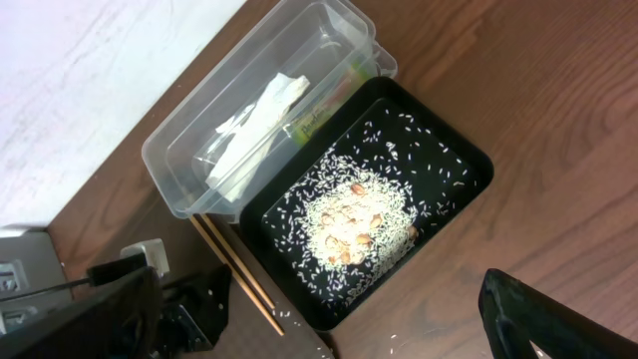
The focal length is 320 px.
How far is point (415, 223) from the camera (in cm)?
38.2
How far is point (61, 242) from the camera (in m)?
0.600
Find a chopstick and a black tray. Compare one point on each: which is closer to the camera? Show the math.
Chopstick: at (242, 284), depth: about 44.5 cm
Black tray: at (444, 151), depth: about 38.8 cm
Comparison: 38.8 < 44.5
Answer: black tray
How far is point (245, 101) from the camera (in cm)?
48.8
